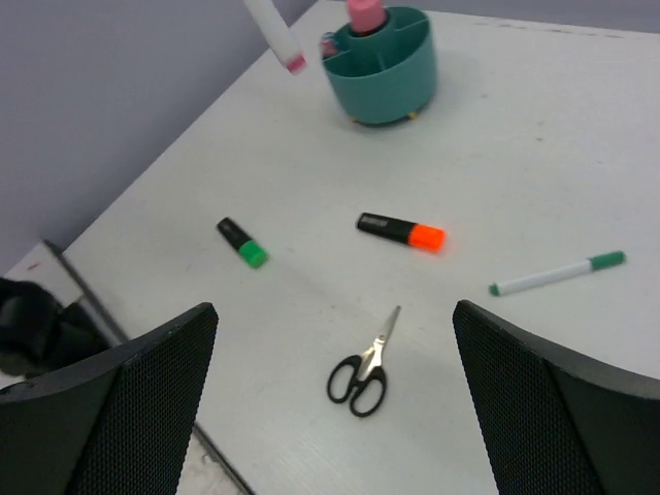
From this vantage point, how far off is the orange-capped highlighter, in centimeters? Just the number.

44

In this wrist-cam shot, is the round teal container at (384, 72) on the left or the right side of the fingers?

right

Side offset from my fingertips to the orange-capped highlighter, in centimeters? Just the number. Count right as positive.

9

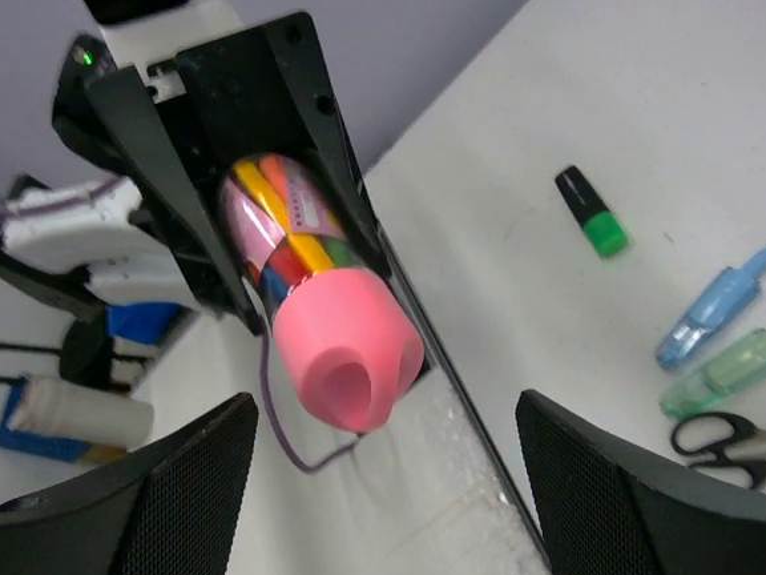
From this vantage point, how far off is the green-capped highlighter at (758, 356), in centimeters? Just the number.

34

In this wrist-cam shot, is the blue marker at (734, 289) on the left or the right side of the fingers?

right

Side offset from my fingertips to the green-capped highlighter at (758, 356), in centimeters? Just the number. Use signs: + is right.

24

